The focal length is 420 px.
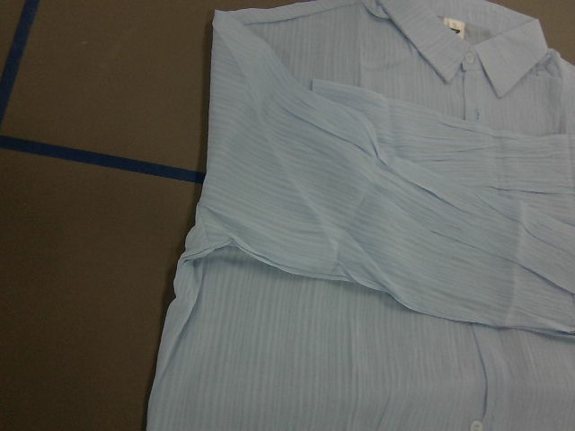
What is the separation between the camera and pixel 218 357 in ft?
1.017

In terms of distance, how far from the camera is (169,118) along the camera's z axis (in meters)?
0.348

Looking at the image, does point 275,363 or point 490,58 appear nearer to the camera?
point 275,363

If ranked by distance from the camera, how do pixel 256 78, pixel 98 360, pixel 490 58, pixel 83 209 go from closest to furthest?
pixel 98 360
pixel 83 209
pixel 256 78
pixel 490 58

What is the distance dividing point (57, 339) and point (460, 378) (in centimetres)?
31.6

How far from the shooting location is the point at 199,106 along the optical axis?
0.358 metres

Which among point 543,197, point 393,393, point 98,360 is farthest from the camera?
point 543,197

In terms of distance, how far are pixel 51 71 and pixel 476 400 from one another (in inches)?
17.37

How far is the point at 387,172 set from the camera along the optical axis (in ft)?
1.265

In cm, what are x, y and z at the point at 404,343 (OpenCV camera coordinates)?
(9.8, 10.5, 35.1)

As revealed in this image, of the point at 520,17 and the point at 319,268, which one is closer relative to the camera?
the point at 319,268

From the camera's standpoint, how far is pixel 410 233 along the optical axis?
377 millimetres

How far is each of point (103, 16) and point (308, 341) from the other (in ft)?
1.057

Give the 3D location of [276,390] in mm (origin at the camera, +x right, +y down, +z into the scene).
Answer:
(-9, 129, 313)

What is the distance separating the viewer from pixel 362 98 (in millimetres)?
401

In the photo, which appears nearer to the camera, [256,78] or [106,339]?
[106,339]

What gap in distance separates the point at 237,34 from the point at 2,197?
235 millimetres

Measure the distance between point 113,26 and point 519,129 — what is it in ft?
1.350

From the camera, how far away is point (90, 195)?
317 millimetres

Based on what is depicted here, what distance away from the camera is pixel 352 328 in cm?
34.4

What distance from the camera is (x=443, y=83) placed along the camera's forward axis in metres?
0.433

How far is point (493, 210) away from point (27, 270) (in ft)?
1.324

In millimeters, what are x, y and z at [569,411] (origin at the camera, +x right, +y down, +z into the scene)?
(252, 174, 372)
